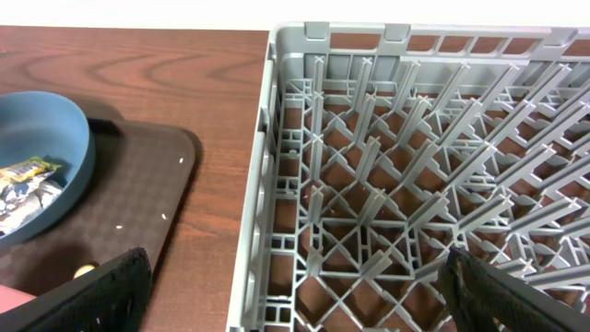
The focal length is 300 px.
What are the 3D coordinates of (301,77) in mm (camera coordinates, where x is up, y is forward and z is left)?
(120, 411, -13)

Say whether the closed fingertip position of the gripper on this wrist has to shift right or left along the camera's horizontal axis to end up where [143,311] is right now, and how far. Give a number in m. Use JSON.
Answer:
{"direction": "left", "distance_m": 0.046}

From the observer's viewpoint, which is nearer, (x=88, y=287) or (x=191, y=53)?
(x=88, y=287)

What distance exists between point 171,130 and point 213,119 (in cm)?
5.7

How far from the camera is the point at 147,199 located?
1.143 feet

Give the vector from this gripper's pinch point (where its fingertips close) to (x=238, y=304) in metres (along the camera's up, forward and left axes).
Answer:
(-0.060, 0.107, 0.036)

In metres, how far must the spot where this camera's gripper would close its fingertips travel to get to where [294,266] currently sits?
0.211

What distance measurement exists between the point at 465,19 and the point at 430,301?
0.417m

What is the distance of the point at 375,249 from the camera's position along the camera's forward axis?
0.304m

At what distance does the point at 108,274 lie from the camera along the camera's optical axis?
79 millimetres

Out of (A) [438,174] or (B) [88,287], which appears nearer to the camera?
(B) [88,287]

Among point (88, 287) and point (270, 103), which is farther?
point (270, 103)

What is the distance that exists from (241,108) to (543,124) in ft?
1.283

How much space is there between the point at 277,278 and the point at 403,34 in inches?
12.21

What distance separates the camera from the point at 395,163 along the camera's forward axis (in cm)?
35.9

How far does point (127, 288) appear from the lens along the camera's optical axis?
0.278 ft

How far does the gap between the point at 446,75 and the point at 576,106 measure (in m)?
0.137

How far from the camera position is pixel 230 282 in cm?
30.5

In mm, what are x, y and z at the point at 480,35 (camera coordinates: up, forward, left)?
(150, 344, -219)

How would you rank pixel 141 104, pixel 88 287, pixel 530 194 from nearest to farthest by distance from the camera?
1. pixel 88 287
2. pixel 530 194
3. pixel 141 104

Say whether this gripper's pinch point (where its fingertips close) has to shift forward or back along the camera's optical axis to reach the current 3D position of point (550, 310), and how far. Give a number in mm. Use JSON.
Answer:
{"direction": "back", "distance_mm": 36}

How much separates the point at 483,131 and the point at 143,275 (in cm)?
40.5

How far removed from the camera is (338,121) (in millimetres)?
373

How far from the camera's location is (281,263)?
307mm

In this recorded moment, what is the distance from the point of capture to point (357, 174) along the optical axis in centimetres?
33.7

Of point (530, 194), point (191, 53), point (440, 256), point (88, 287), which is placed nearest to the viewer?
point (88, 287)

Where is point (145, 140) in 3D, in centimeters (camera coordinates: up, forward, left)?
(3.1, 38.9, 19.2)
